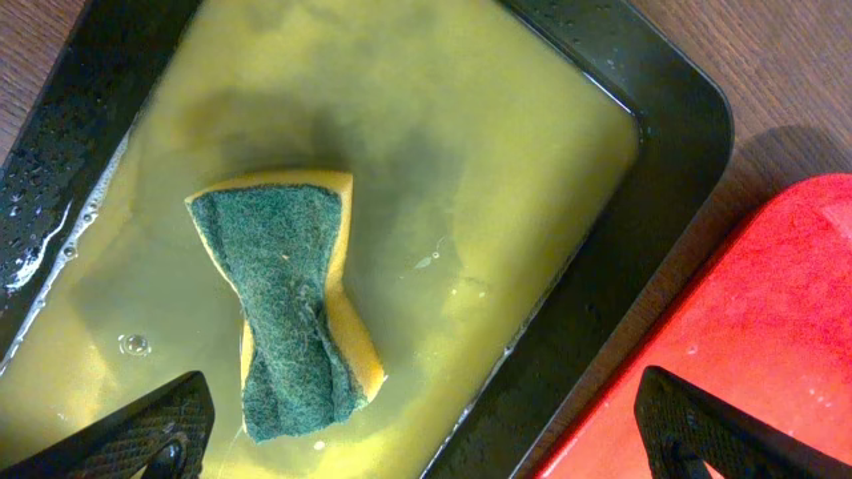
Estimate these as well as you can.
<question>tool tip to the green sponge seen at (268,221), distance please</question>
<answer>0.078 m</answer>
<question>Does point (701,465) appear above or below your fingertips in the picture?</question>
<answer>below</answer>
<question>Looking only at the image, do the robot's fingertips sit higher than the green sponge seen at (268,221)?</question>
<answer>no</answer>
